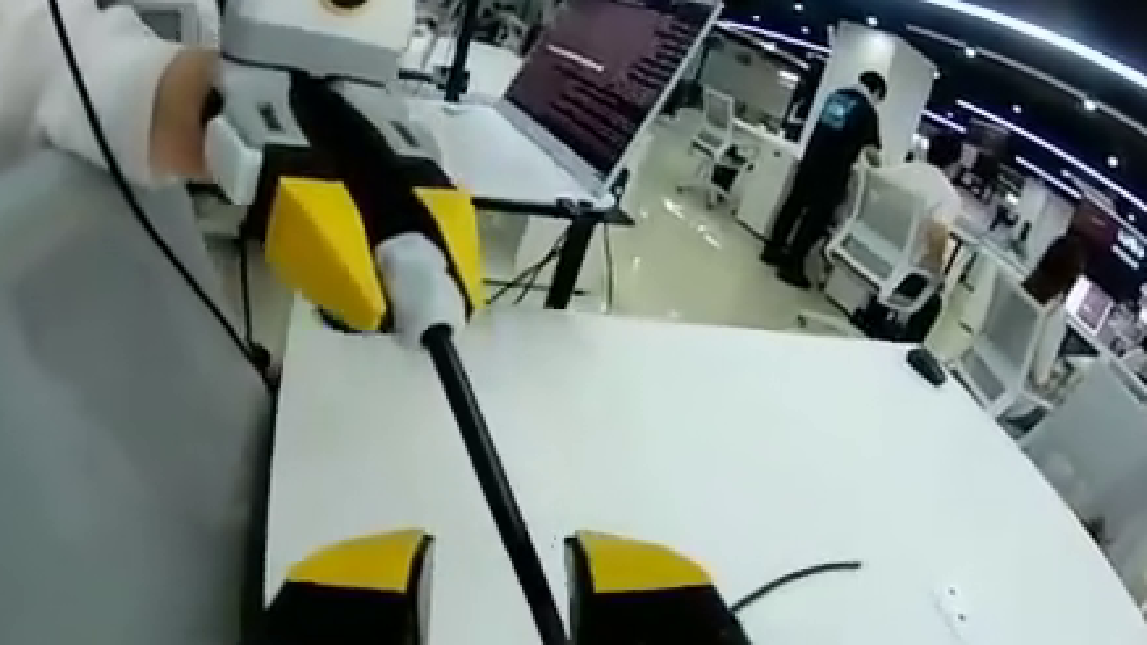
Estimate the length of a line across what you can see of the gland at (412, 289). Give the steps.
Physical size: about 1.8 cm
Edge pixels: (389, 300), (448, 272)
Size in the image = sqrt((448 - 389)^2 + (300 - 272)^2) = 65 px
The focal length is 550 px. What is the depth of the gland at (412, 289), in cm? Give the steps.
Distance = focal length * physical size / size in the image = 550 * 1.8 / 65 = 15.2 cm
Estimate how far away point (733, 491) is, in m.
0.461
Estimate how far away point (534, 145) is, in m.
0.693
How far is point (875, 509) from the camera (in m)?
0.475
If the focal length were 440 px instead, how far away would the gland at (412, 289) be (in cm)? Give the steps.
Distance = focal length * physical size / size in the image = 440 * 1.8 / 65 = 12.2 cm
